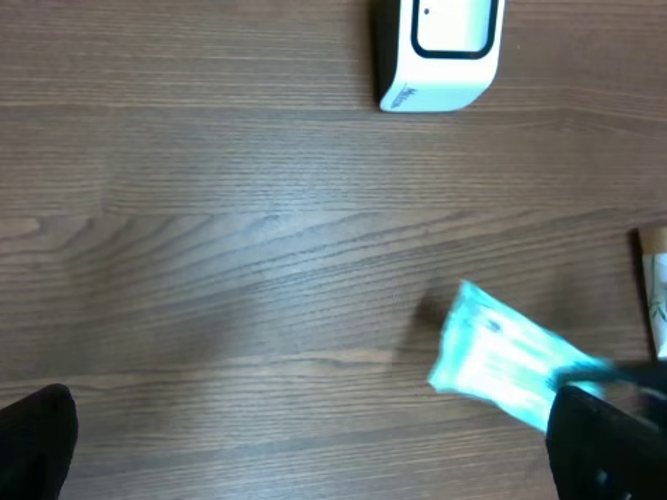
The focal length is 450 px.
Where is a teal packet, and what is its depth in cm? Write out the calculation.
Pixel: (505, 356)
Edge pixels: (490, 400), (536, 324)
Size in the image = sqrt((536 - 490)^2 + (400 - 324)^2) = 89 px
Actual size: about 6.8 cm
Distance from the camera = focal length * actual size / size in the image = 450 * 6.8 / 89 = 34.4 cm
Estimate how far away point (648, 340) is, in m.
0.464
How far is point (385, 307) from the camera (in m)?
0.405
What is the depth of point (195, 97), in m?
0.376
